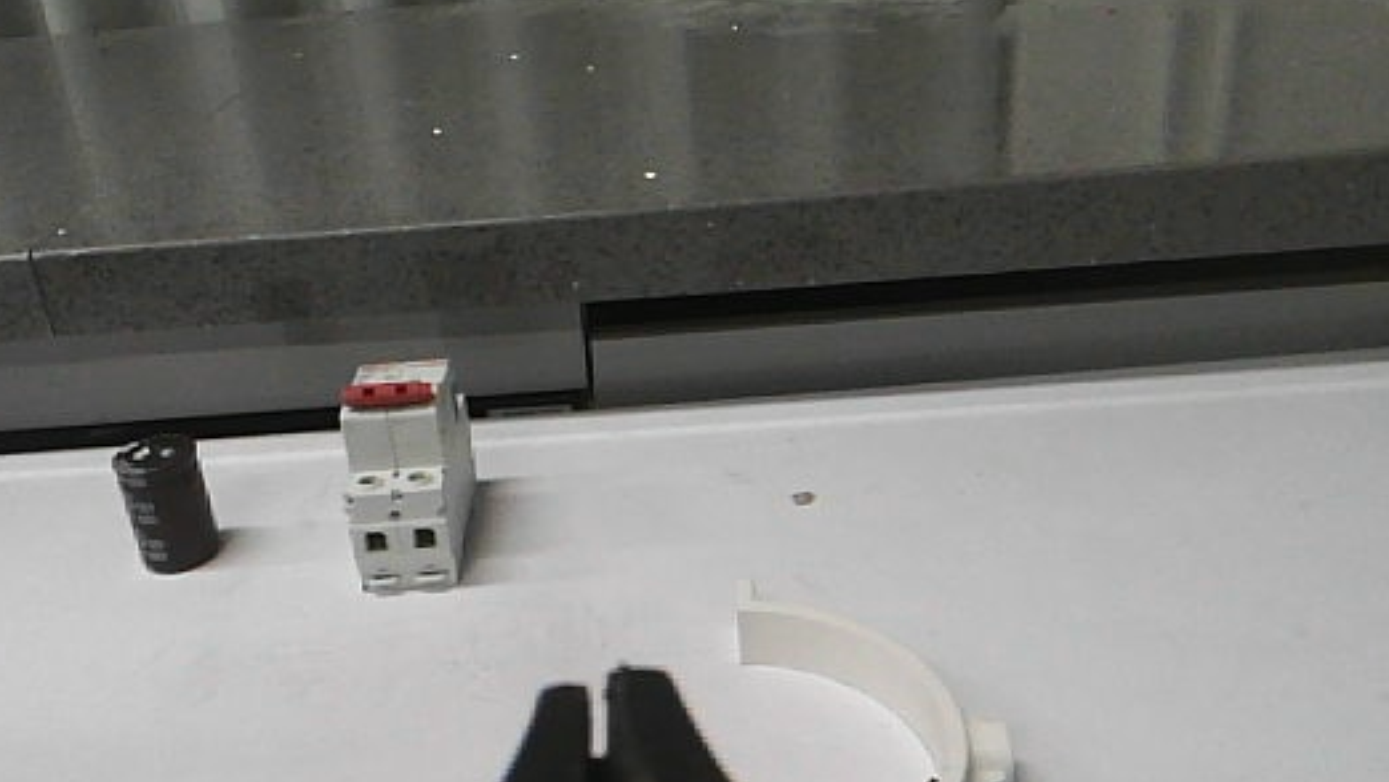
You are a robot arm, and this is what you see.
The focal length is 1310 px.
the breaker at (x=403, y=410) distance from lens: 0.46 m
the breaker at (x=403, y=410) size along longest axis: 0.08 m
